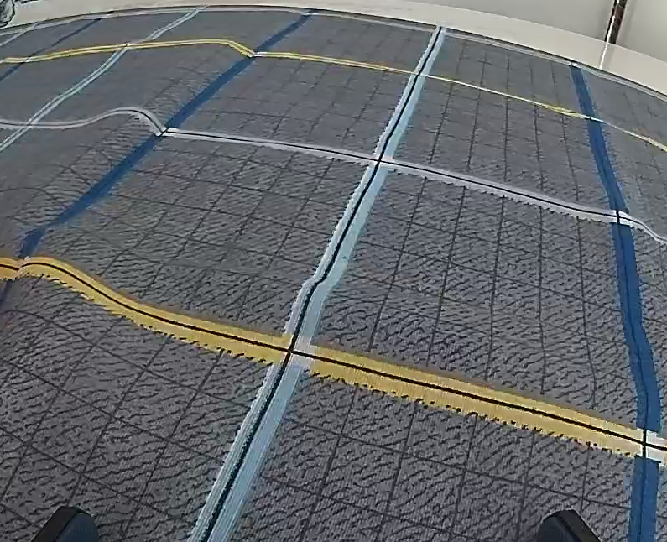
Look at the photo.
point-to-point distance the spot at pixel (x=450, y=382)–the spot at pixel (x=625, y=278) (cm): 8.9
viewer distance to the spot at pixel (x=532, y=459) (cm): 11.7
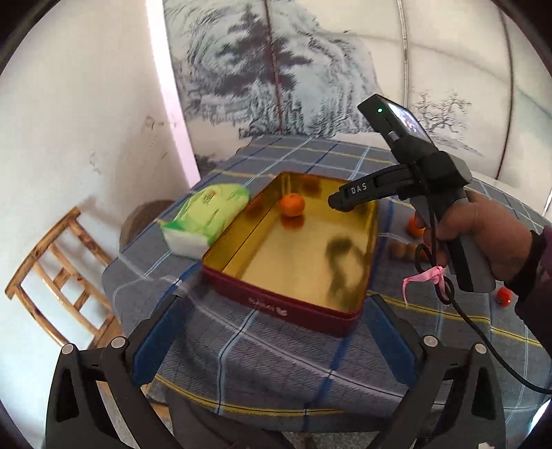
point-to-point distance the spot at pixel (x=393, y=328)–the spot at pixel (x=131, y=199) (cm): 102.5
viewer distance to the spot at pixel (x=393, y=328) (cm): 7.2
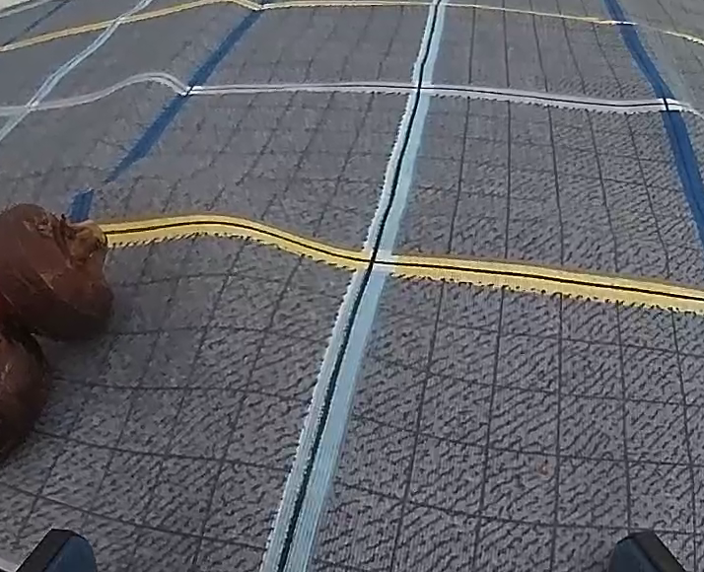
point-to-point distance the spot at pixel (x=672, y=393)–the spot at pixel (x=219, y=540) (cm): 11.2
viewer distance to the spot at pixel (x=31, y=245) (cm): 13.9
